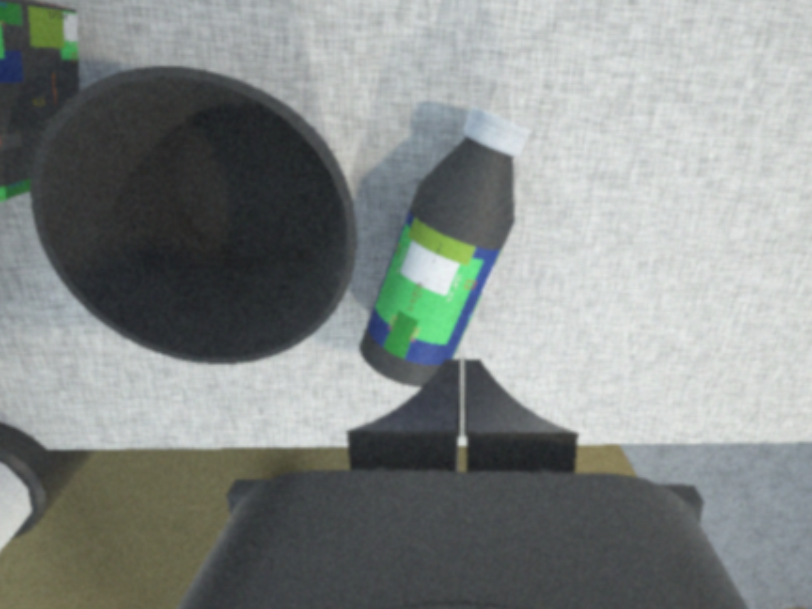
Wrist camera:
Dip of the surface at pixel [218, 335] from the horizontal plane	81 degrees
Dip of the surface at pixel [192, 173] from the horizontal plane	0 degrees
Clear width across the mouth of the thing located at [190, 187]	11.3 centimetres
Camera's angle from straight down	26 degrees
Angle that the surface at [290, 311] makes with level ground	79 degrees
